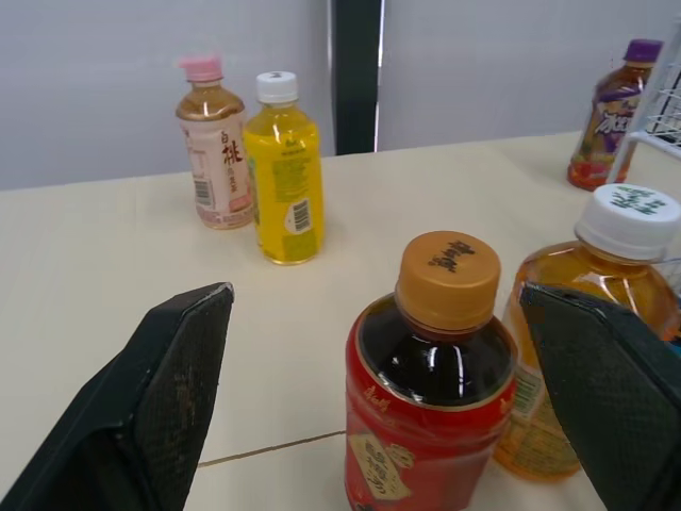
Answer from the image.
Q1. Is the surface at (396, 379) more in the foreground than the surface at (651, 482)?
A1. Nope

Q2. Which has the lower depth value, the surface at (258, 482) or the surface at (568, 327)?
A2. The surface at (568, 327)

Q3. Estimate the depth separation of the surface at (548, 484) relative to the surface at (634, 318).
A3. Around 0.148 meters

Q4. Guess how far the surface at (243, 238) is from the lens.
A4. Around 0.412 meters

